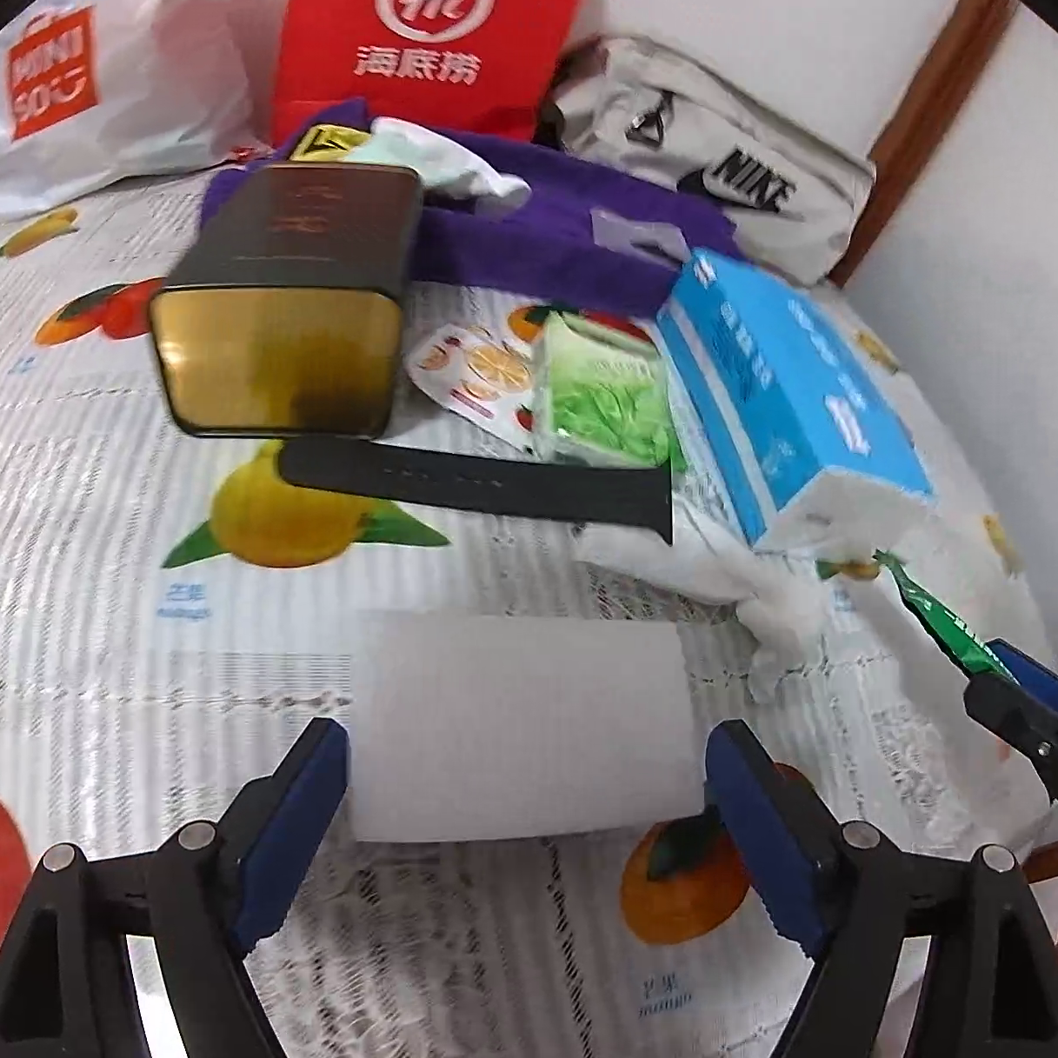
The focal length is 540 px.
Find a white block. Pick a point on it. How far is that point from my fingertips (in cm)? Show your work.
Where the fingertips would meet: pixel (527, 723), depth ≈ 13.1 cm
White block: pixel (520, 728), depth ≈ 11.6 cm
Forward = object depth - fingertip depth = 11.6 - 13.1 = -1.5 cm
Right of the fingertips ≈ -0.2 cm
Down from the fingertips ≈ -0.3 cm
Straight-line distance = √(forward² + right² + down²) = √((-1.5)² + (-0.2)² + (-0.3)²) = 1.5 cm
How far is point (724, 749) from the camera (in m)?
0.104
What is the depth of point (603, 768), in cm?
11.7
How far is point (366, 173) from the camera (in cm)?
16.5
